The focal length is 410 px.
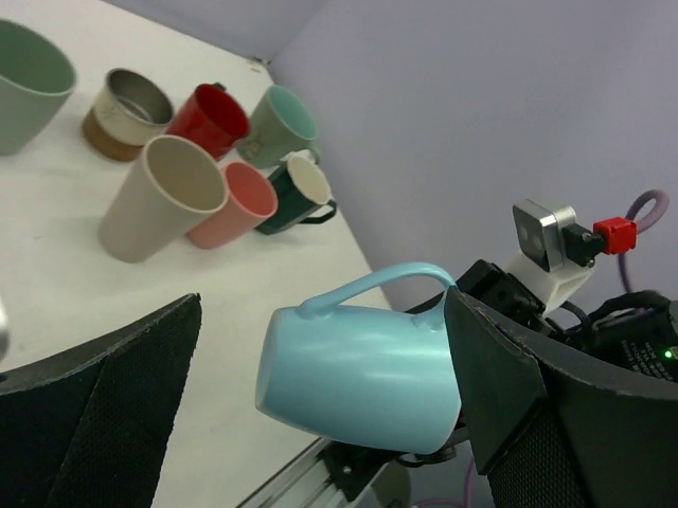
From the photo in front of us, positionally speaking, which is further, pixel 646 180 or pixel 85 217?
pixel 646 180

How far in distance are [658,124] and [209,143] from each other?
0.66 m

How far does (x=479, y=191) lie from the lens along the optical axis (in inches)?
30.07

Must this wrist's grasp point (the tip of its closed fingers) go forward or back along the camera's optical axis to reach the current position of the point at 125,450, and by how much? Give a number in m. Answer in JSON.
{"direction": "back", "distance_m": 0.040}

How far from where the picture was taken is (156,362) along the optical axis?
11.8cm

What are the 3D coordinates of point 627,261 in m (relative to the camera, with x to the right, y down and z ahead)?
(0.457, 0.007, 0.662)

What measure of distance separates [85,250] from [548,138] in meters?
0.70

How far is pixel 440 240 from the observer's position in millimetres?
812

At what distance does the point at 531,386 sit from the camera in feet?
0.24

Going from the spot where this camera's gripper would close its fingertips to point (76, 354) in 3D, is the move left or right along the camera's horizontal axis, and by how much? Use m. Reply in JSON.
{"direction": "left", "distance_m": 0.051}

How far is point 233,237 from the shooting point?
516 millimetres

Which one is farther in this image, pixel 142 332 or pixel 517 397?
pixel 142 332

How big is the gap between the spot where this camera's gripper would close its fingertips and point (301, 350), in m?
0.07

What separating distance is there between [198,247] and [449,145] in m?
0.51

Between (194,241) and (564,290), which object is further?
(194,241)

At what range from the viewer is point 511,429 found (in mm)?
78

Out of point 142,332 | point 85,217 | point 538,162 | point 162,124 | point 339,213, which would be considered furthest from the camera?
point 339,213

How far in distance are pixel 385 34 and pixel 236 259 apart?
0.57 m

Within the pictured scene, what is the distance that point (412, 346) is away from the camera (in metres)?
0.22

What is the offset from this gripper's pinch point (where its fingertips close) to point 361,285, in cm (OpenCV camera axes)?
(1.7, -0.9, 7.9)

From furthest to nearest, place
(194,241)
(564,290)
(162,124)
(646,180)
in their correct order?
(646,180)
(194,241)
(162,124)
(564,290)

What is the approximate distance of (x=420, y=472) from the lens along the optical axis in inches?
25.04

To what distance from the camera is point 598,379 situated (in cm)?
6.6

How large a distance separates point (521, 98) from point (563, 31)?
0.12 meters

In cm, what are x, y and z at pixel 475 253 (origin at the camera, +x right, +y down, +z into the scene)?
(24.4, -0.7, 78.0)

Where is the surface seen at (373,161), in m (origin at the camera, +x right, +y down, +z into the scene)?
(0.058, -0.202, 0.870)

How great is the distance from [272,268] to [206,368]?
20.0cm
